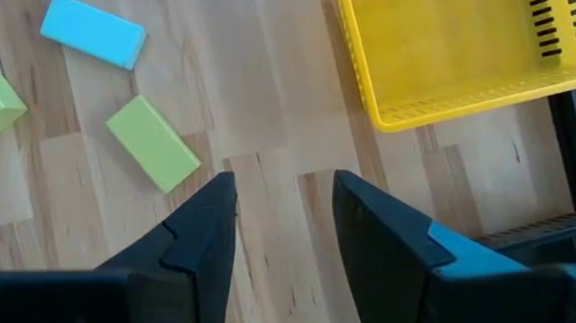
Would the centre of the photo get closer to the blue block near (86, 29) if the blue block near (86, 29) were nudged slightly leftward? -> No
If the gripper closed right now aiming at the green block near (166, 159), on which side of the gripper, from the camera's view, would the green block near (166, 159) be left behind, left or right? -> Left
